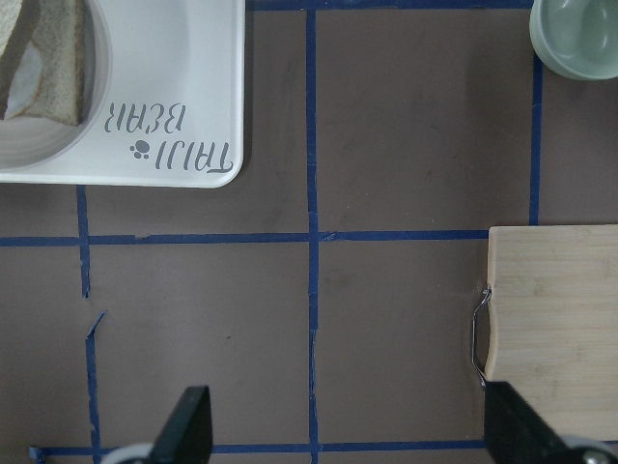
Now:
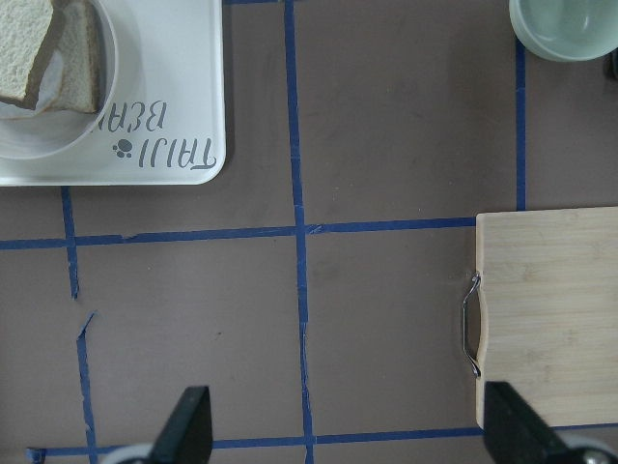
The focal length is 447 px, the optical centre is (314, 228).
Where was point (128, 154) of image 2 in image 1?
[146, 155]
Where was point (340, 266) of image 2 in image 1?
[352, 274]
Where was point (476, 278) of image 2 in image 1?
[487, 291]
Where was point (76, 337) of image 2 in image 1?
[85, 337]
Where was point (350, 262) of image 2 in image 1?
[362, 270]
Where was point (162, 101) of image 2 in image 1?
[181, 104]
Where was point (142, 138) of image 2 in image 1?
[160, 140]
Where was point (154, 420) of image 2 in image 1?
[160, 422]
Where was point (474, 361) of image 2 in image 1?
[482, 373]
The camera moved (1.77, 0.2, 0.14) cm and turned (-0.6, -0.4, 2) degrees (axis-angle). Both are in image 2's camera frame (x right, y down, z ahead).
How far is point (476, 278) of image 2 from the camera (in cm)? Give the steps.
Match in image 1: (487, 291)
Lens distortion: small
Without the rotation = (487, 291) rotated by (0.6, 0.4, -2) degrees = (492, 280)
Parallax in x = 492 - 476 = 16 px
Pixels from centre = 492 - 314 = 178 px
Depth = (focal length * move right - pixels from centre * move ahead) / parallax = (447 * 1.77 - 178 * 0.14) / 16 = (791.19 - 24.92) / 16 = 766.27 / 16 = 47.9 cm
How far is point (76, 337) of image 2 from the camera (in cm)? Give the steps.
Match in image 1: (85, 337)
Lens distortion: small
Without the rotation = (85, 337) rotated by (0.6, 0.4, -2) degrees = (93, 339)
Parallax in x = 93 - 76 = 17 px
Pixels from centre = 93 - 314 = -221 px
Depth = (focal length * move right - pixels from centre * move ahead) / parallax = (447 * 1.77 - (-221) * 0.14) / 17 = (791.19 - (-30.94)) / 17 = 822.13 / 17 = 48.4 cm
